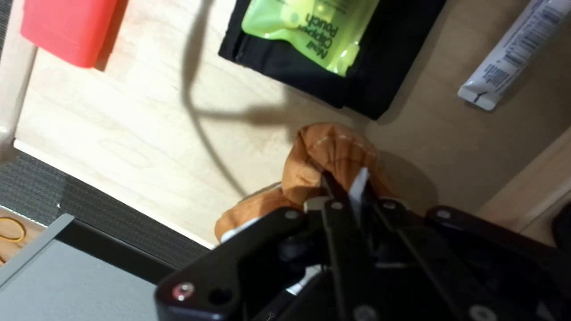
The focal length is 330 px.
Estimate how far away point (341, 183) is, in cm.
14.9
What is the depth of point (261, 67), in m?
0.179
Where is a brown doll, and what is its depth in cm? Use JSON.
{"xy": [334, 147], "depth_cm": 16.3}
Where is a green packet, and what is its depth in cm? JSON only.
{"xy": [312, 31], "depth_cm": 16.5}
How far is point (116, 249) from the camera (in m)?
1.121
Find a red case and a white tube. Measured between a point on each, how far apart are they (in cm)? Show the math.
Red case: at (69, 28), depth ≈ 18.6 cm
White tube: at (508, 58), depth ≈ 17.4 cm
Offset in the image plane ≈ 24.2 cm
Depth offset = 18.6 − 17.4 = 1.2 cm
Straight-line distance = √(offset in the image plane² + depth offset²) = √(24.2² + 1.2²) = 24.2 cm
